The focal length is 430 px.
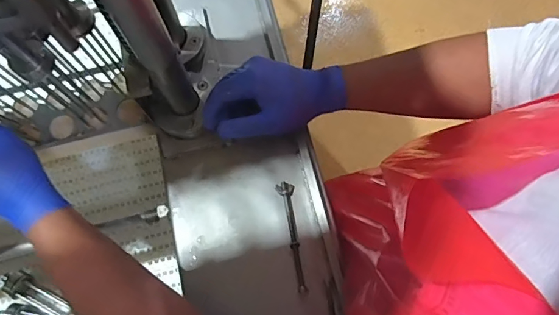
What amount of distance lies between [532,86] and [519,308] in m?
0.277

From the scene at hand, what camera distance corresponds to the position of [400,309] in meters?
0.256

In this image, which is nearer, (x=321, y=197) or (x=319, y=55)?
(x=321, y=197)

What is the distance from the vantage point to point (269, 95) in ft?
1.532

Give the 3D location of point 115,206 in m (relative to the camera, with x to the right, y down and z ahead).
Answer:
(-0.252, 0.075, 0.660)

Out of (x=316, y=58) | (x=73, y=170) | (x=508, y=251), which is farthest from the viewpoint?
(x=316, y=58)

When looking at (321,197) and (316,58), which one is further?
(316,58)

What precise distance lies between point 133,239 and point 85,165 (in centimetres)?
14.8

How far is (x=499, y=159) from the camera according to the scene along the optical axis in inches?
11.07

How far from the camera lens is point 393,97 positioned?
1.585ft

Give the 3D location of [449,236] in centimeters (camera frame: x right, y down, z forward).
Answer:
(9.6, 4.4, 24.3)

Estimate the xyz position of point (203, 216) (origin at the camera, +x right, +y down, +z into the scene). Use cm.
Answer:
(-8.8, 6.9, 49.9)

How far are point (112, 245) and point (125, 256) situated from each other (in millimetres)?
16

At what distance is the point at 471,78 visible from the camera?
445mm

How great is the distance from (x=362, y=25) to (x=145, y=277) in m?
1.517

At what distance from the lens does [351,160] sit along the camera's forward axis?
149.9cm

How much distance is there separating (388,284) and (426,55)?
0.279m

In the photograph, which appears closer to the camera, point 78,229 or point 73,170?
point 78,229

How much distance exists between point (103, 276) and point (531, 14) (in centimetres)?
195.2

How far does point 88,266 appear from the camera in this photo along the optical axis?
0.391m

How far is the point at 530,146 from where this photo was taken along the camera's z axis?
266 mm

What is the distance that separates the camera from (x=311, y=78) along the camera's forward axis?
493mm

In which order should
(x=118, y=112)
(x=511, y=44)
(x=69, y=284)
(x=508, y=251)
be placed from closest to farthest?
1. (x=508, y=251)
2. (x=69, y=284)
3. (x=511, y=44)
4. (x=118, y=112)
